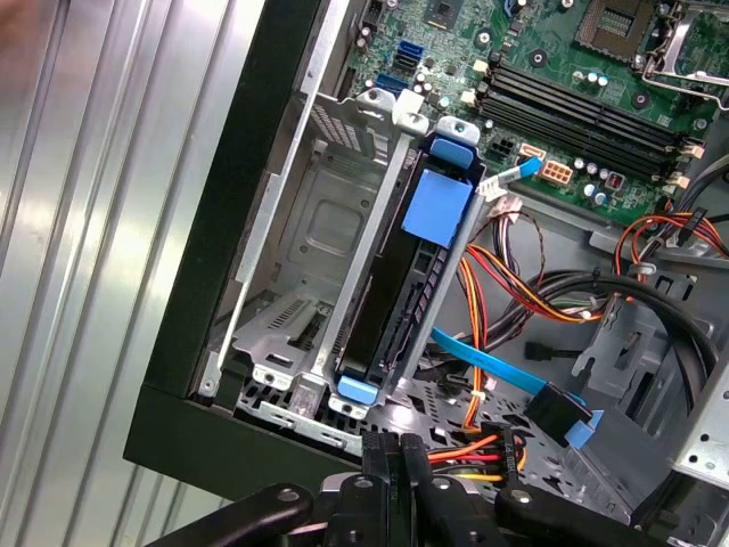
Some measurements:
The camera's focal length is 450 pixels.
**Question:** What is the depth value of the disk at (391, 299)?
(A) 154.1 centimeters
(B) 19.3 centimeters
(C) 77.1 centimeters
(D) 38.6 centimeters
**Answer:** (B)

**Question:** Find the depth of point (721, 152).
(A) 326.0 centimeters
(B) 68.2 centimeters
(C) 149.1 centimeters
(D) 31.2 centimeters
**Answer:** (D)

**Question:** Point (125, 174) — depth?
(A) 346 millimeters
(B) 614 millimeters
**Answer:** (A)

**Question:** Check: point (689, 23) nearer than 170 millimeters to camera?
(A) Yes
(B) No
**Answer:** (B)

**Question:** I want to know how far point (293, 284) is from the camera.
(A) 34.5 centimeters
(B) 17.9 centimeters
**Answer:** (A)

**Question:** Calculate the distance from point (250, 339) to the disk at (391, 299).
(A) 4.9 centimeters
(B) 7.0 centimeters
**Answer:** (B)

